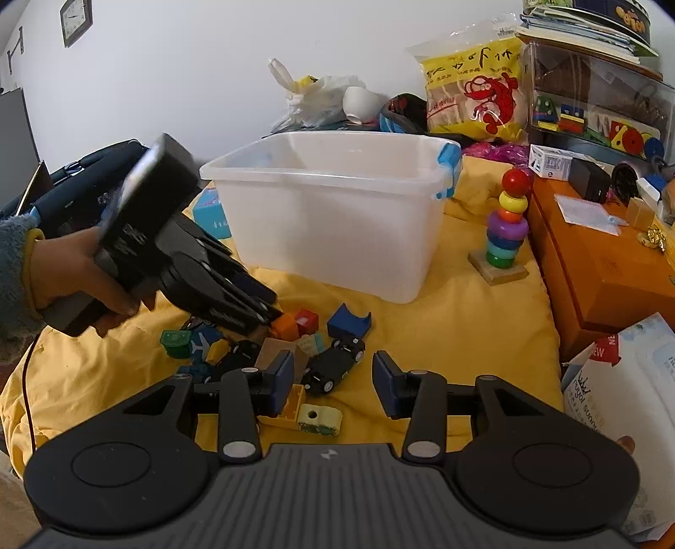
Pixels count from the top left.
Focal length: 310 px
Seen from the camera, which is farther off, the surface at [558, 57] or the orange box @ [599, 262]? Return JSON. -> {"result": "surface at [558, 57]"}
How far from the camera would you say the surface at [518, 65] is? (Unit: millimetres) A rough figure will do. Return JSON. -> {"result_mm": 432}
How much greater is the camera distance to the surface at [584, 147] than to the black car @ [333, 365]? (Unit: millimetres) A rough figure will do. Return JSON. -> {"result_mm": 105}
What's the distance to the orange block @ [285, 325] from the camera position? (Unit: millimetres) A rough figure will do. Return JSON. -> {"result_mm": 284}
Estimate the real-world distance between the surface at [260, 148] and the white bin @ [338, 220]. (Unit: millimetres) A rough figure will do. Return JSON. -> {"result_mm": 209}
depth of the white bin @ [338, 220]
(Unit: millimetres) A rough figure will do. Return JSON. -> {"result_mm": 300}
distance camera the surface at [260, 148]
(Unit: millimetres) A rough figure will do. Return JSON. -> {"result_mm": 419}
